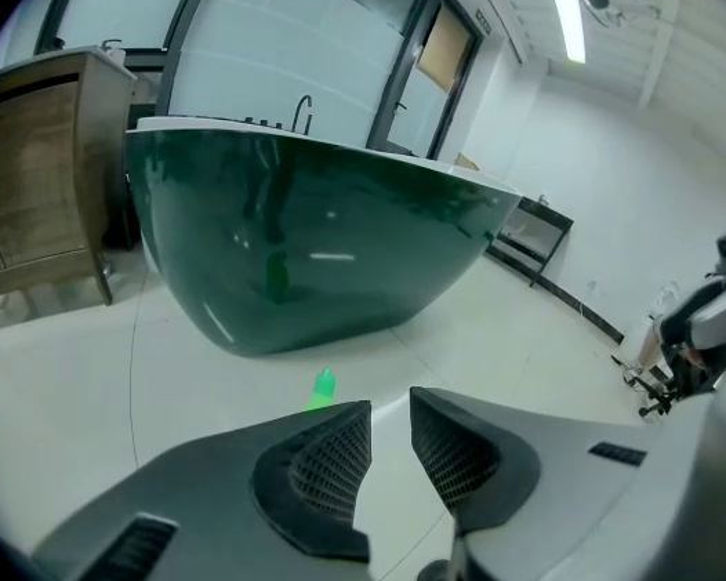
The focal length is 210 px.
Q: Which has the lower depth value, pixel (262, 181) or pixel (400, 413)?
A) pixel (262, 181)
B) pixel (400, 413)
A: A
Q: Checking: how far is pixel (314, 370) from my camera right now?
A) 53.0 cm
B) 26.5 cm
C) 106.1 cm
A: A
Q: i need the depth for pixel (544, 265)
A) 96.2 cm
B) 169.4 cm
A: B
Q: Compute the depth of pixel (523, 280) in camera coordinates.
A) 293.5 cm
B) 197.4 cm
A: B
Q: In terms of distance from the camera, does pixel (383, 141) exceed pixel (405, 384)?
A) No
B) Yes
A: B
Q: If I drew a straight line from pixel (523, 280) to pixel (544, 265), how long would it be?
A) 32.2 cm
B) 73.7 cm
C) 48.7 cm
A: A
